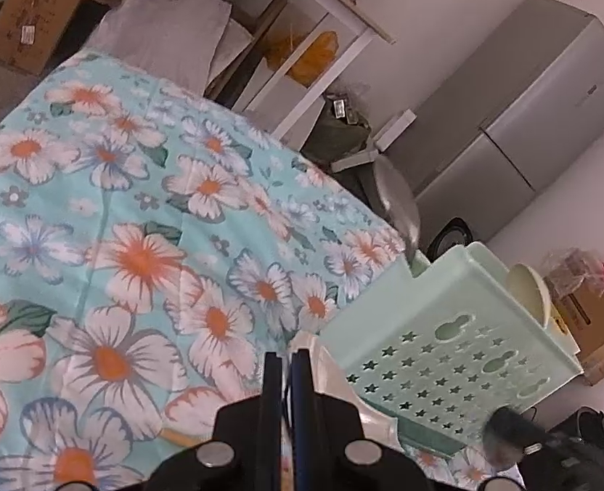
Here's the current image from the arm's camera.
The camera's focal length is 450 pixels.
What distance separates point (240, 270) from the camera? Answer in a sentence.
Answer: Its depth is about 29.0 cm.
How far away does point (226, 259) sit from the point where this was shot? Tell me briefly.
Answer: About 28.9 cm.
I'd like to know which is nearer the camera: point (83, 13) or point (549, 35). Answer in a sentence.
Answer: Point (83, 13) is in front.
I'm trying to tell which is farther from the camera, point (477, 381) or point (85, 22). Answer in a sentence.
Answer: Point (85, 22) is more distant.
Find the distance between point (85, 22) and point (226, 259). Tell me briefly.
Answer: Looks like 135.3 cm.
